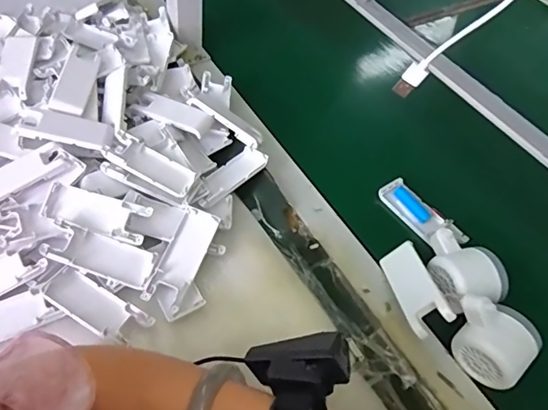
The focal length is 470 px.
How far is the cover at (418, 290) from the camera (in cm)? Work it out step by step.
Opposite edges: (402, 244), (451, 322)
True size ~ 9.1 cm
Apparent size = sqrt((451 - 402)**2 + (322 - 244)**2) = 92 px
Distance = focal length * true size / apparent size = 470 * 9.1 / 92 = 46.5 cm
